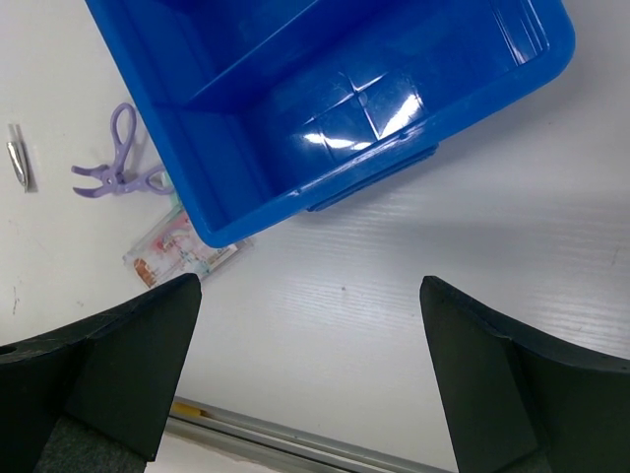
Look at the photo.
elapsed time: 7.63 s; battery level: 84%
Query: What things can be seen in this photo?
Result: blue divided bin, purple clamp, clear printed packet, small silver item, metal rail, black gripper jaws
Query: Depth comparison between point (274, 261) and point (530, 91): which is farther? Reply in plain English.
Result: Of point (274, 261) and point (530, 91), the one sitting further away is point (274, 261).
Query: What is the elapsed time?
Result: 7.63 s
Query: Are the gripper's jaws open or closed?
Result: The gripper's jaws are open, with a wide gap between them.
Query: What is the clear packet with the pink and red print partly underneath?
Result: the blue bin
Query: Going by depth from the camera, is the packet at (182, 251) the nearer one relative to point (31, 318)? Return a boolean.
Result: true
